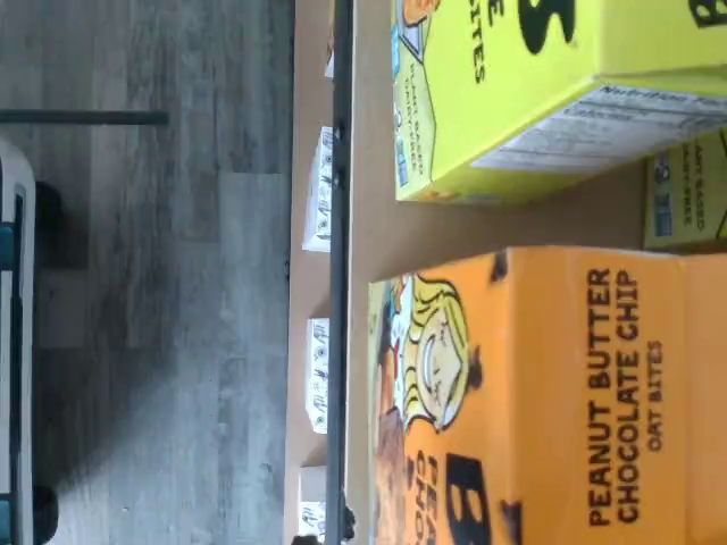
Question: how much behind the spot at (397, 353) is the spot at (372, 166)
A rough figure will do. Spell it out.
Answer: Sixty-four millimetres.

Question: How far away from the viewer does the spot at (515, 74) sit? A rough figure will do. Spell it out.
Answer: One hundred sixty-three millimetres.

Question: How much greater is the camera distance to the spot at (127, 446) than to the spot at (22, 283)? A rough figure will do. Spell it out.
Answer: Two hundred sixty-seven millimetres.

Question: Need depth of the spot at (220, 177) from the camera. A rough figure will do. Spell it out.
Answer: Nine hundred eighty-two millimetres.

